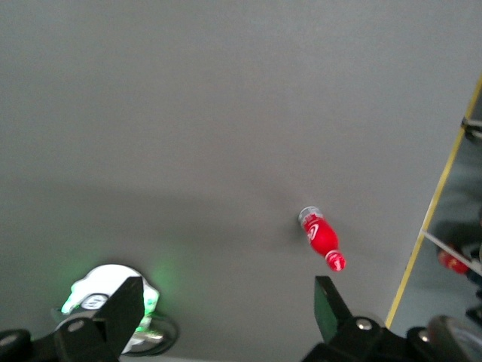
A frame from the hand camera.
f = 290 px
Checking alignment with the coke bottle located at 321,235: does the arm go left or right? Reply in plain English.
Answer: I'm going with right.
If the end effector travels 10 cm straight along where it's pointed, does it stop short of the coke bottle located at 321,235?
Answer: Yes.
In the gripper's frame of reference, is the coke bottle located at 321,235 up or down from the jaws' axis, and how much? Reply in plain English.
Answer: Move 8.6 cm down.
